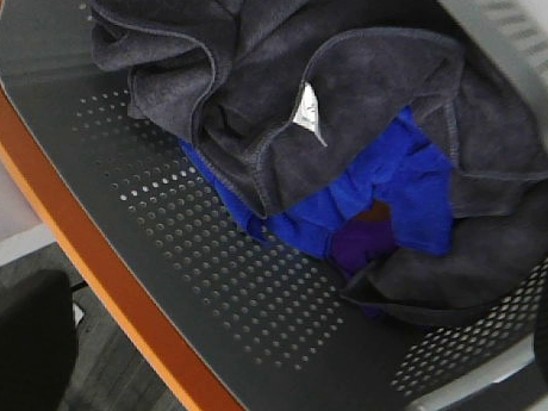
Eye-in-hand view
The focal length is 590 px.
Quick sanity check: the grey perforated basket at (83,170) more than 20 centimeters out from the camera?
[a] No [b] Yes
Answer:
[b]
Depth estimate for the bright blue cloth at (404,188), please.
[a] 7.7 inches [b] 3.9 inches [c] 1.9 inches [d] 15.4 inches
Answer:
[d]
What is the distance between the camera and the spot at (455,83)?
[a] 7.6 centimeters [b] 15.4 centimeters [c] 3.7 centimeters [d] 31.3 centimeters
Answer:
[d]
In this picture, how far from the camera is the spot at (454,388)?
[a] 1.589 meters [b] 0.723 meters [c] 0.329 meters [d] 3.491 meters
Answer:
[c]
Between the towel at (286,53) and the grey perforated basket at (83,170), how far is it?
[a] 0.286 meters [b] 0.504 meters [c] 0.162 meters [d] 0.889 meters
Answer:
[c]
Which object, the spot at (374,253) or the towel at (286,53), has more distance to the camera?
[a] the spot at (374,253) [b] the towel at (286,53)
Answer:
[a]
